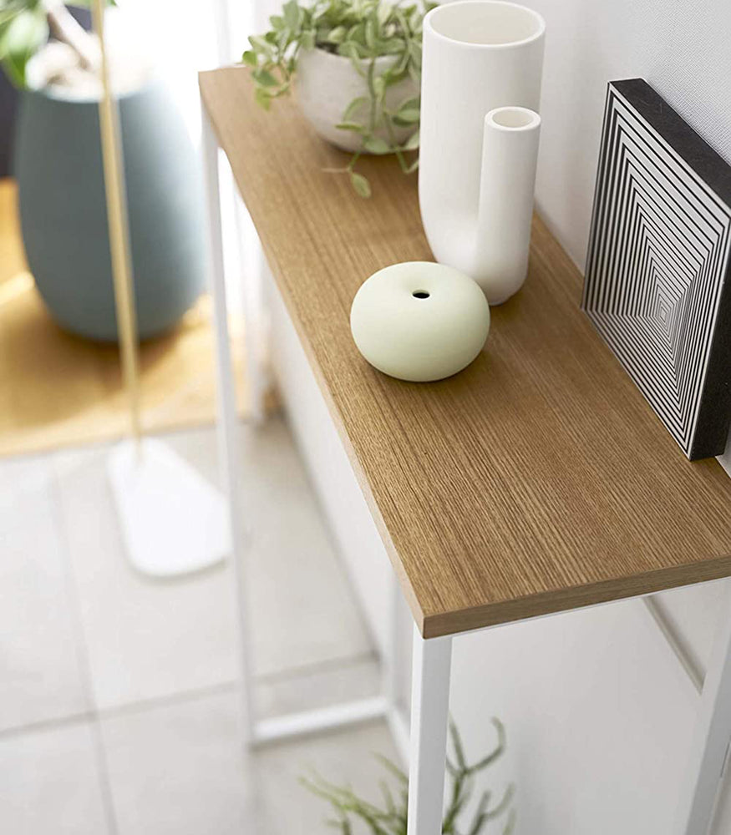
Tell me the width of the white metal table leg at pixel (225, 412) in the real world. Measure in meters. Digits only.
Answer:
0.02
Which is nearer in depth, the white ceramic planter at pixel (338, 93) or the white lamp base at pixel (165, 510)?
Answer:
white ceramic planter
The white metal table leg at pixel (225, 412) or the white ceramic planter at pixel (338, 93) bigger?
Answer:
white metal table leg
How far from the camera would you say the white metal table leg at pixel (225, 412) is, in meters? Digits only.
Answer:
2.11
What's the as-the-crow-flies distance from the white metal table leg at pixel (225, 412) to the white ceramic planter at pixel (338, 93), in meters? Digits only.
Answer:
0.52
